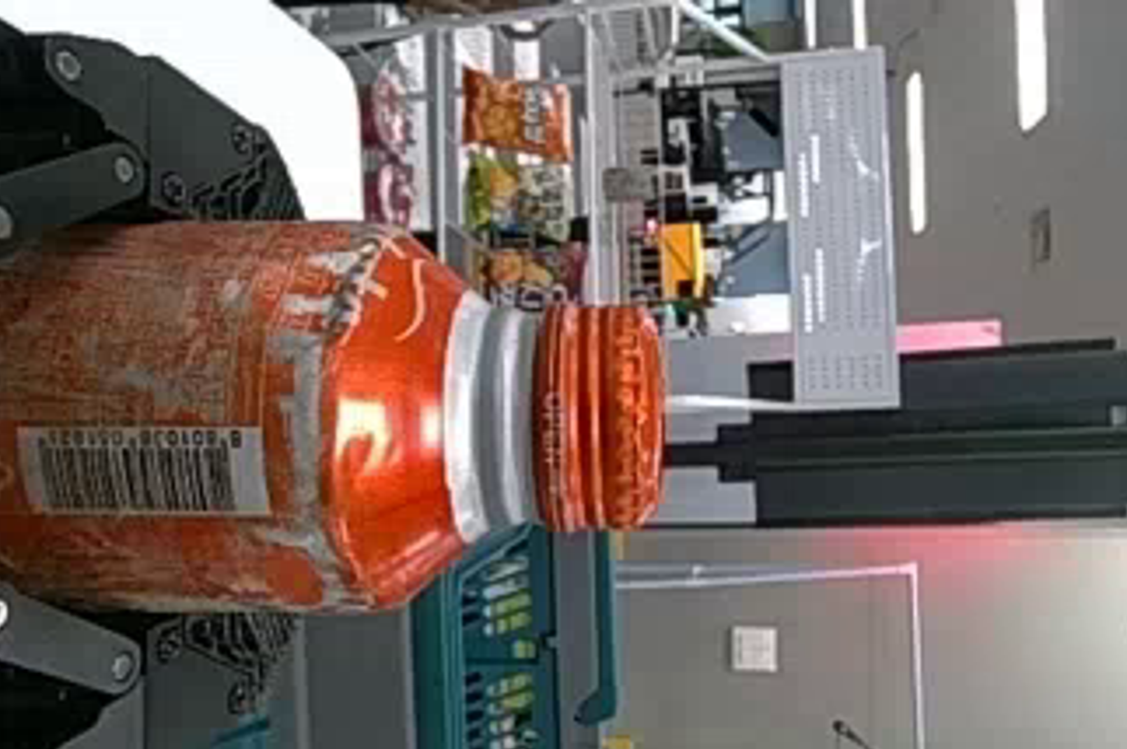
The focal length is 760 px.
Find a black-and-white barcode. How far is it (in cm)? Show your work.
Position in the image: (148, 453)
Opposite edges: (145, 428), (145, 512)
Size in the image = 512 - 428 = 84 px
Real size ≈ 1.3 cm
Distance from the camera = focal length * real size / size in the image = 760 * 1.3 / 84 = 11.8 cm
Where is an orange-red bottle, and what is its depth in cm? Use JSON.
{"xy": [264, 418], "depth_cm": 10.8}
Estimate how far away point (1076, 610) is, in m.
2.032
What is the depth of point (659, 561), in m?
2.275
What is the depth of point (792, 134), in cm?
147.0
